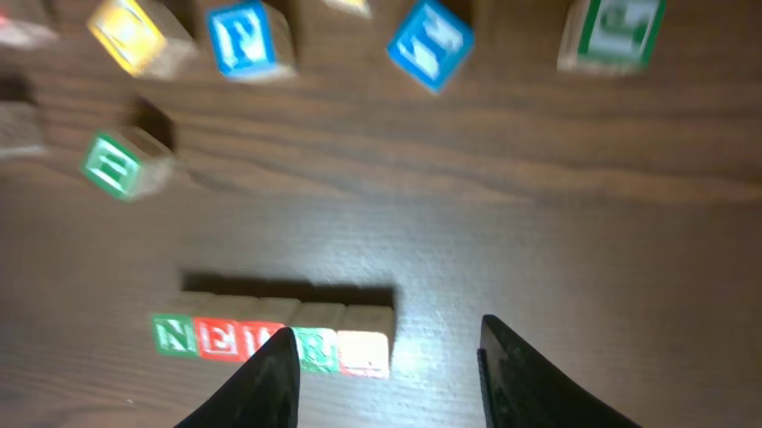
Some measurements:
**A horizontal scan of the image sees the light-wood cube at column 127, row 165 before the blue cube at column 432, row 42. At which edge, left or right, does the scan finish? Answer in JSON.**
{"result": "right"}

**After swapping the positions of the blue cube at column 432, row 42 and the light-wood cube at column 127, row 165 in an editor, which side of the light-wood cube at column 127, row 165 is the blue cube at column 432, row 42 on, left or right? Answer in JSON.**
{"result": "left"}

